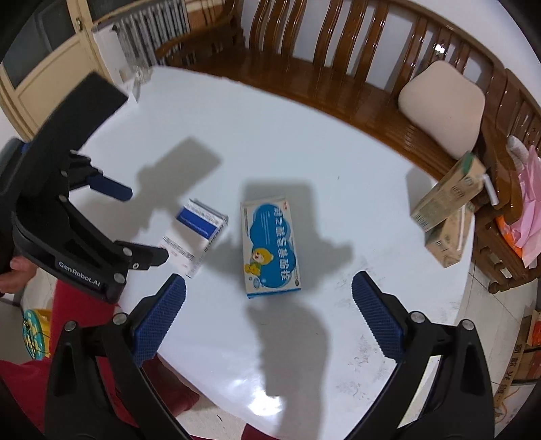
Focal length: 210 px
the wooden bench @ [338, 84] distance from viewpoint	32 in
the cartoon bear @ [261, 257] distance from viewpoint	9 in
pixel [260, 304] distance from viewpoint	9 in
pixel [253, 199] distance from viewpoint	11 in
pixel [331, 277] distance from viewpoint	9 in
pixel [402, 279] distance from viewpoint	9 in
